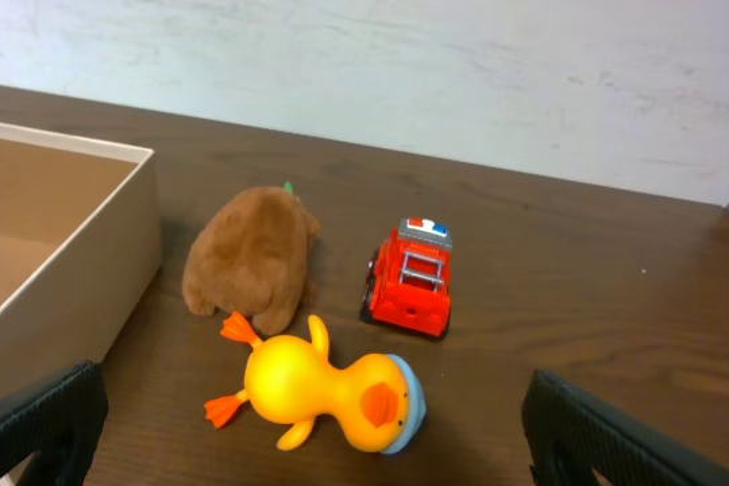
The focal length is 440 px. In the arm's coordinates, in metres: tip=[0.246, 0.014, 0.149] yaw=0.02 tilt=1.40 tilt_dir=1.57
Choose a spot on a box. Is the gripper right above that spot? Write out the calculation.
Box: pixel (22, 247)
Spot straight below the gripper: below the picture
Offset right in the picture ≈ -0.220 m
Offset up in the picture ≈ 0.227 m
Picture right, in the arm's axes = (cos(yaw), sin(yaw)) = (cos(0.02), sin(0.02)) = (1.000, 0.020)
Picture up, in the arm's axes = (-sin(yaw), cos(yaw)) = (-0.020, 1.000)
Move = offset right × picture right + offset up × picture up = -0.220 × (1.000, 0.020) + 0.227 × (-0.020, 1.000) = (-0.225, 0.223) m
Target = tip + move = (0.246, 0.014) + (-0.225, 0.223) = (0.021, 0.237) m
Distance to move = √((-0.225)² + 0.223²) = 0.317 m
Lined up (within 0.02 m)? 0.317 ≥ 0.02, so no
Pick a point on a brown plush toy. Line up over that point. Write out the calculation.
Brown plush toy: pixel (245, 274)
Spot straight below the gripper: below the picture
Offset right in the picture ≈ -0.034 m
Offset up in the picture ≈ 0.169 m
Picture right, in the arm's axes = (cos(yaw), sin(yaw)) = (cos(0.02), sin(0.02)) = (1.000, 0.020)
Picture up, in the arm's axes = (-sin(yaw), cos(yaw)) = (-0.020, 1.000)
Move = offset right × picture right + offset up × picture up = -0.034 × (1.000, 0.020) + 0.169 × (-0.020, 1.000) = (-0.037, 0.168) m
Target = tip + move = (0.246, 0.014) + (-0.037, 0.168) = (0.209, 0.182) m
Distance to move = √((-0.037)² + 0.168²) = 0.172 m
Lined up before the move (within 0.02 m)? 0.172 ≥ 0.02, so no
